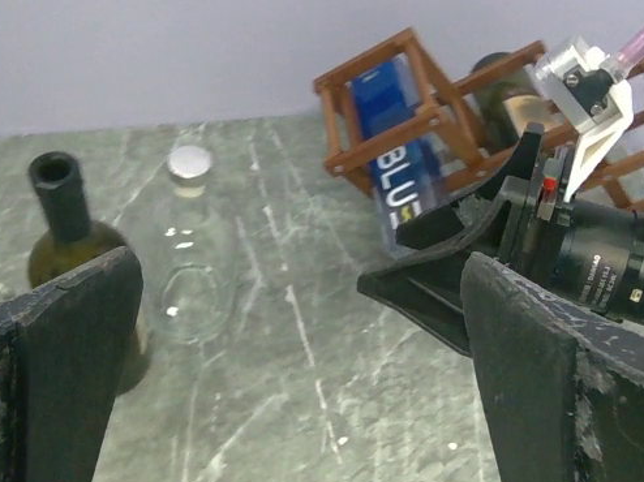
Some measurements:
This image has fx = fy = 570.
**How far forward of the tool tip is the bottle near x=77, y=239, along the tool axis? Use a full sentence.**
Along the gripper's pointing direction, the bottle near x=77, y=239 lies ahead of the fingertips by 0.126 metres.

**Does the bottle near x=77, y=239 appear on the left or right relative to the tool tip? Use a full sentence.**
Relative to my fingers, the bottle near x=77, y=239 is on my left.

